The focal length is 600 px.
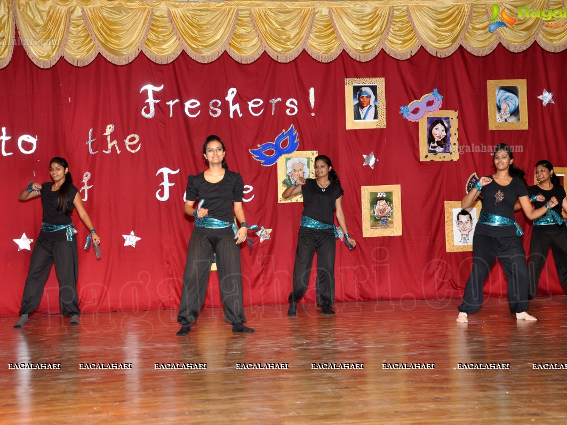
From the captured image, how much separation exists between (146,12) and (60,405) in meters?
4.42

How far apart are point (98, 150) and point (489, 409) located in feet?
15.9

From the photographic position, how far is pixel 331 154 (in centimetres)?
657

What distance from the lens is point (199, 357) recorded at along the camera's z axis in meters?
4.03

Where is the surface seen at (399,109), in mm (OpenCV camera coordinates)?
(1299, -1156, 6636)

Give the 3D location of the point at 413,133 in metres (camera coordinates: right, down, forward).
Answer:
(1.45, -0.88, 6.65)

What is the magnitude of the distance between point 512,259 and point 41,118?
4816 millimetres

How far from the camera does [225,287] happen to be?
4764mm

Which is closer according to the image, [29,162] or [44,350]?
[44,350]

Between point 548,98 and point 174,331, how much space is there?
482 centimetres

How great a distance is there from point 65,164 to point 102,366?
8.32 ft

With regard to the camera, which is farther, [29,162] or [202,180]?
[29,162]

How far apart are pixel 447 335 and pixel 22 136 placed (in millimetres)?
4625

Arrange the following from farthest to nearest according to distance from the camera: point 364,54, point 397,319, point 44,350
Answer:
point 364,54 > point 397,319 > point 44,350

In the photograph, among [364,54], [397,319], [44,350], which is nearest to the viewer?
[44,350]

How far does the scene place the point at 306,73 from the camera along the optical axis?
258 inches

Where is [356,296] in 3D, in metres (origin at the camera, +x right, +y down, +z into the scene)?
(0.81, 0.94, 6.62)

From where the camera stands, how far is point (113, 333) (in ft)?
16.6

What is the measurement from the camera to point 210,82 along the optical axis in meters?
6.43

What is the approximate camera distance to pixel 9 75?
6.21 metres

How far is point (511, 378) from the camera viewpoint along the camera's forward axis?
329 cm

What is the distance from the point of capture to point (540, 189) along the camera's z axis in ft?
19.4
